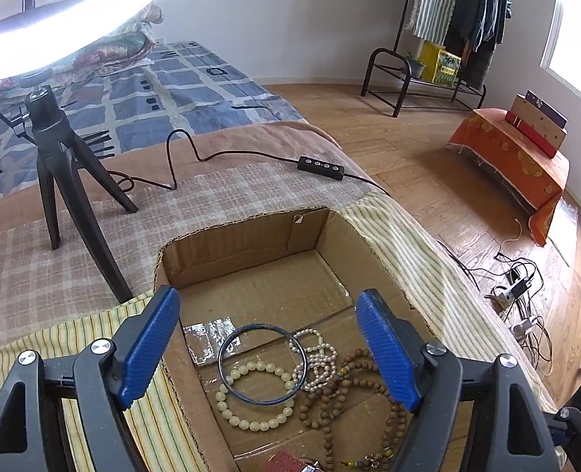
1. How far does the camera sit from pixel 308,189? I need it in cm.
Somewhere near 37.7 centimetres.
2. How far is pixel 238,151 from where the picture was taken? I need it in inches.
Roughly 15.9 inches from the viewpoint.
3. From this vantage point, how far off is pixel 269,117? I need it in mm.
I'd estimate 540 millimetres.
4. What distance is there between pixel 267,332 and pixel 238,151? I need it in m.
Roughly 0.279 metres in a straight line.
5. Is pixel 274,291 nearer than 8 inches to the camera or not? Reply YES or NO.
NO
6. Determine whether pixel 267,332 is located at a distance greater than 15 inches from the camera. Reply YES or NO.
NO
